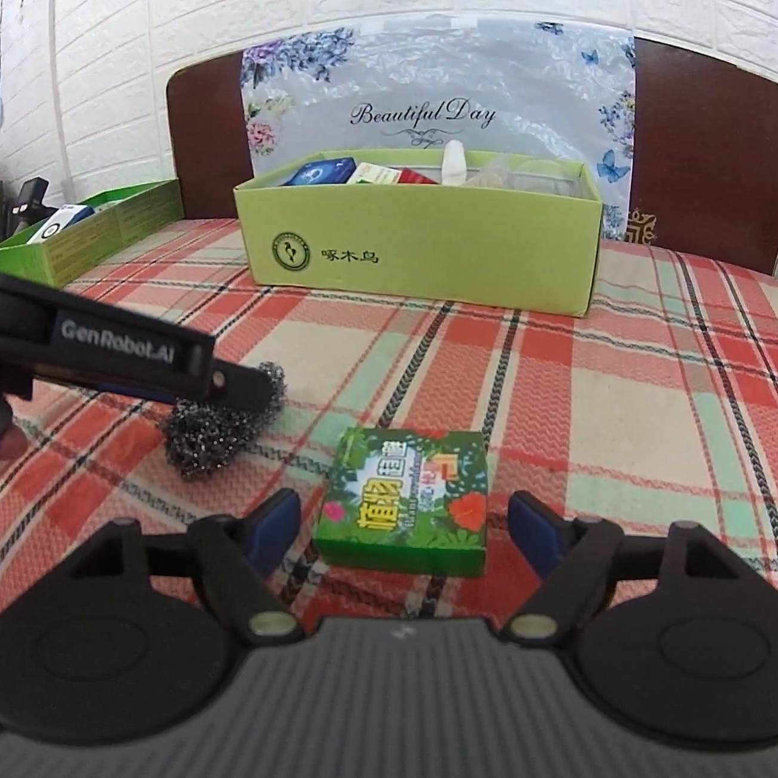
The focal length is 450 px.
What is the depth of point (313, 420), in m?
0.224
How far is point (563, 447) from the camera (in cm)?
20.2
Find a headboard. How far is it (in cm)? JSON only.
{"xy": [713, 150], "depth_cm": 33.9}
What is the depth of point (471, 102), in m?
0.405
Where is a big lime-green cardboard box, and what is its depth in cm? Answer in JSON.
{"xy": [420, 252], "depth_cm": 30.0}
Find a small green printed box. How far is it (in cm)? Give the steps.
Location: (411, 506)
Edge pixels: (323, 498), (487, 505)
Apparent size = √((487 - 323)² + (505 - 498)²) = 164 px
Real size ≈ 5.5 cm
Depth = focal length · real size / apparent size = 450 · 5.5 / 164 = 15.1 cm
